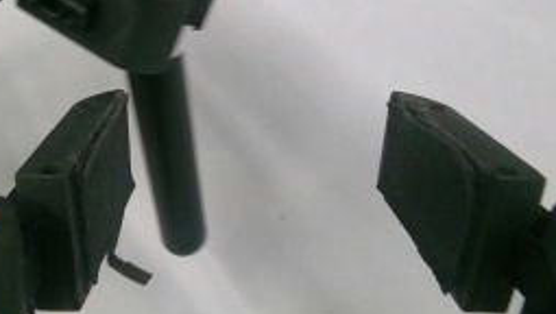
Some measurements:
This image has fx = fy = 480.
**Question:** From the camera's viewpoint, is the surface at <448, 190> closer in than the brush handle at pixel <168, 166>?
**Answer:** Yes.

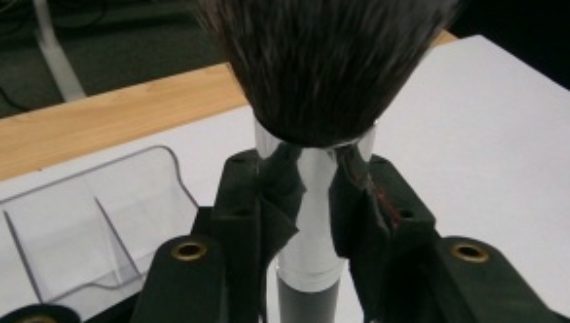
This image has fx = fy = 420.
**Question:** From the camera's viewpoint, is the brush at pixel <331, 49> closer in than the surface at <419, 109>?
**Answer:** Yes.

